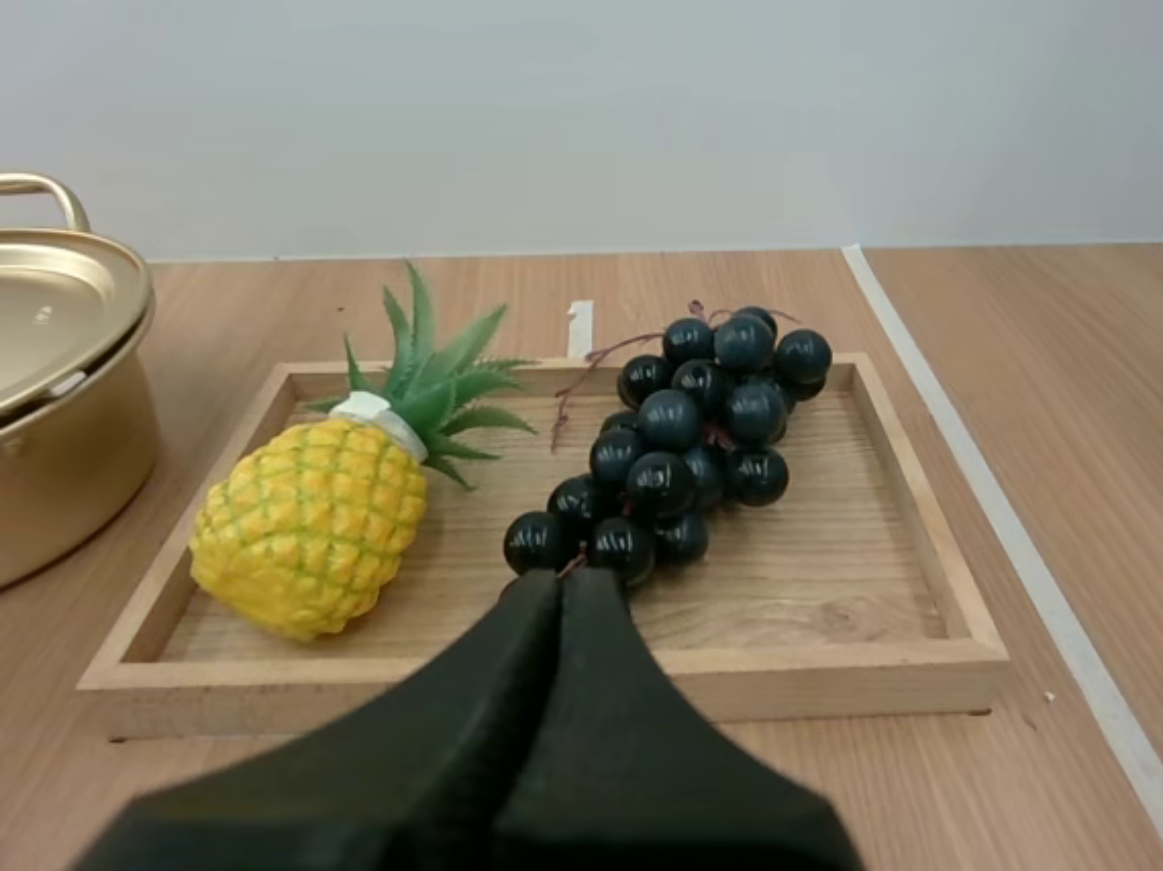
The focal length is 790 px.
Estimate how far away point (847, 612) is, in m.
0.256
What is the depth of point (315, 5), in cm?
39.3
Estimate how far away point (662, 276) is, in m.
0.460
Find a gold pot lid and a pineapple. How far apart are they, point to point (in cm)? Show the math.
Gold pot lid: pixel (74, 288), depth ~ 30.4 cm
Pineapple: pixel (300, 535), depth ~ 21.6 cm
Offset across the image ~ 15.1 cm
Depth offset = 30.4 - 21.6 = 8.8 cm
Total distance = sqrt(offset across the image**2 + depth offset**2) = sqrt(15.1**2 + 8.8**2) = 17.5 cm
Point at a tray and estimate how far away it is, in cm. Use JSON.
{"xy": [831, 604], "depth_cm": 25.8}
